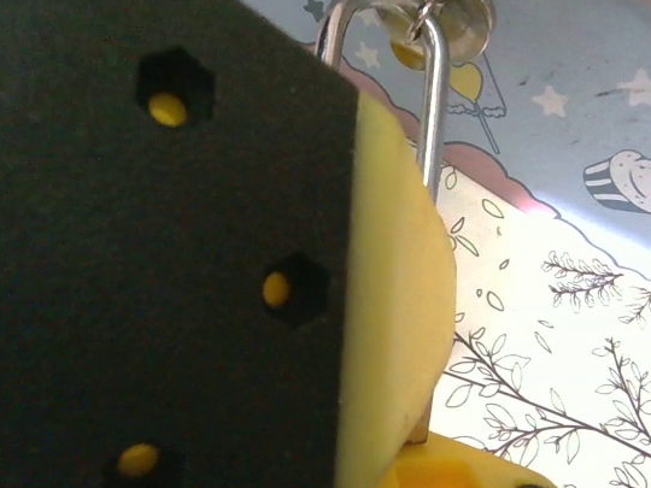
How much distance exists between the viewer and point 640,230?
119 millimetres

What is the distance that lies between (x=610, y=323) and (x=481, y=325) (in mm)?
31

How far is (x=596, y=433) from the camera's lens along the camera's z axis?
4.06 inches

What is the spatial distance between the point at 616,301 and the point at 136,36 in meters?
0.12

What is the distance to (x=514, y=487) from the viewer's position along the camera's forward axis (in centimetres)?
6.2

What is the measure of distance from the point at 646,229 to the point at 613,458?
2.24 inches

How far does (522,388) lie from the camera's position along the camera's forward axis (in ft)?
0.35

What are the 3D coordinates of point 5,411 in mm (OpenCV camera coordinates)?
(-18, 10, 26)

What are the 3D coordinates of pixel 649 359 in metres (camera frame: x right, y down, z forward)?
(0.076, 0.027, 0.109)

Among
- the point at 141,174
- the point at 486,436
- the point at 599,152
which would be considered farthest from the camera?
the point at 599,152

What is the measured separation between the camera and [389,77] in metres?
0.13

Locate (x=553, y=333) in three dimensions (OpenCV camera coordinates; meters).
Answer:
(0.054, 0.021, 0.110)

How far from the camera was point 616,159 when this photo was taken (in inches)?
4.93

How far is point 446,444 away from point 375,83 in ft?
0.31

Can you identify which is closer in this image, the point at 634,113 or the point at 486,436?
the point at 486,436

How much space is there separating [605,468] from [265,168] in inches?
4.25

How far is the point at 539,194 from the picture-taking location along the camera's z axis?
12.1 cm

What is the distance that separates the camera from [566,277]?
0.11m

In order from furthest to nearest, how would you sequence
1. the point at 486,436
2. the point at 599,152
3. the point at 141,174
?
1. the point at 599,152
2. the point at 486,436
3. the point at 141,174

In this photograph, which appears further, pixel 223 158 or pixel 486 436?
pixel 486 436

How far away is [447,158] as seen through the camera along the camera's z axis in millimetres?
124

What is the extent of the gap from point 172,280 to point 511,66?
0.428ft
